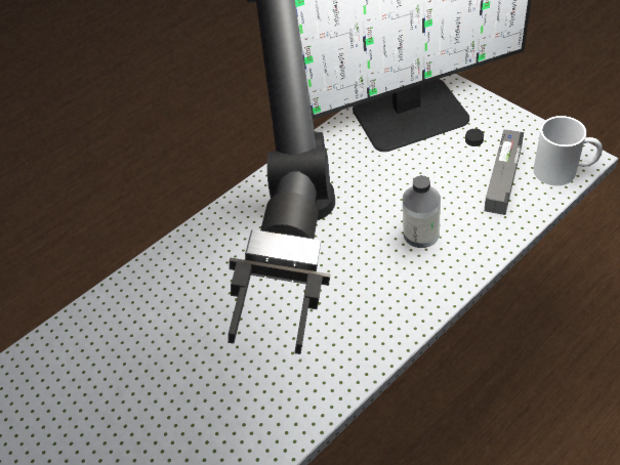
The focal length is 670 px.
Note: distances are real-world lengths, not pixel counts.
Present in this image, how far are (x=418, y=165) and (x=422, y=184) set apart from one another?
0.234 metres

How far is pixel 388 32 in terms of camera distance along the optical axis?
50.08 inches

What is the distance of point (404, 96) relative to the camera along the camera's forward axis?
4.660 ft

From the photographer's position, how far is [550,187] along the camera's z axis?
1282mm

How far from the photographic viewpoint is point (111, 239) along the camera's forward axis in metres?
2.296

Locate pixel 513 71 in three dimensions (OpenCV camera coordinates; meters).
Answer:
(0.793, -0.628, 2.576)

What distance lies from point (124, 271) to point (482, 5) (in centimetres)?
86.2

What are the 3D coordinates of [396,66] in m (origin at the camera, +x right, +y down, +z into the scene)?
(0.173, -0.334, 1.338)

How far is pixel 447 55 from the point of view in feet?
4.468

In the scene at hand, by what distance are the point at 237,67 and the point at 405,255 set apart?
5.930 ft

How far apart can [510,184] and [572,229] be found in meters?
0.940

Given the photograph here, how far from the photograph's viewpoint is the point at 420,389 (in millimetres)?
1814

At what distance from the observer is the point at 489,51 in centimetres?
139.1

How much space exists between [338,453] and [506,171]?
2.892 ft

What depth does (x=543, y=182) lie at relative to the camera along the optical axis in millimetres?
1291

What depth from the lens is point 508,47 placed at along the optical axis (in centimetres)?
140.0

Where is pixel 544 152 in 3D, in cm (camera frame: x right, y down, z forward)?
(43.8, -15.0, 123.8)
